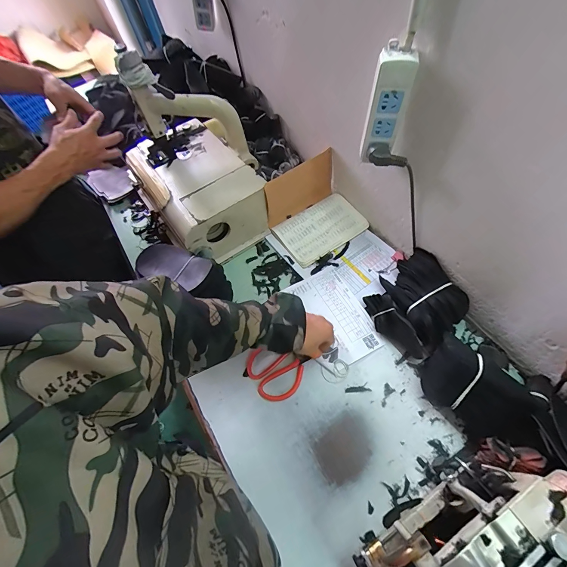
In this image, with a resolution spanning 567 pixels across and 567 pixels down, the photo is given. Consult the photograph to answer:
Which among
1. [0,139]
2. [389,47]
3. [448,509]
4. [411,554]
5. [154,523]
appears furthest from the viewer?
[0,139]

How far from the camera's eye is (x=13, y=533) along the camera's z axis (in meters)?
0.17

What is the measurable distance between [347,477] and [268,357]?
24.1 centimetres

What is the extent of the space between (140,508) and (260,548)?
18.6cm

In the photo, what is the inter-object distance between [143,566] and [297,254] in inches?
22.98

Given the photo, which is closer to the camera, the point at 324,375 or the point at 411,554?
the point at 411,554

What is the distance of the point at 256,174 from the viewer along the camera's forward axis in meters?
0.67

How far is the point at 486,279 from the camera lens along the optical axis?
0.53m

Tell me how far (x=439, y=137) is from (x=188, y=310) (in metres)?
0.44

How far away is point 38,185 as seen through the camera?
1.770 feet

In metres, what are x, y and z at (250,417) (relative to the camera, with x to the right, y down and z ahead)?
(-0.061, 0.247, 0.557)

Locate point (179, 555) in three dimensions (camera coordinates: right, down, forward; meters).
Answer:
(-0.086, 0.224, 0.248)

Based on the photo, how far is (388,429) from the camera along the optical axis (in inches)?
20.73

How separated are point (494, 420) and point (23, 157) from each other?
0.96 m

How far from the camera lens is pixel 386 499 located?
0.48 meters

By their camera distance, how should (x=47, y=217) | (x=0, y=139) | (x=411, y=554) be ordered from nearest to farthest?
1. (x=411, y=554)
2. (x=0, y=139)
3. (x=47, y=217)

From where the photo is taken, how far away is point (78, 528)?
0.20 meters

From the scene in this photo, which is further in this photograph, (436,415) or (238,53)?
(238,53)

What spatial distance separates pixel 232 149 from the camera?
70.8 cm

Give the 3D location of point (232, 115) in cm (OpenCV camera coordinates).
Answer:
(-11.0, -35.9, 64.3)

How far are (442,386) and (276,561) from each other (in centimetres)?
33.1

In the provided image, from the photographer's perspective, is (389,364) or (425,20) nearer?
(425,20)

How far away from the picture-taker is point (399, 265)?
0.63 meters
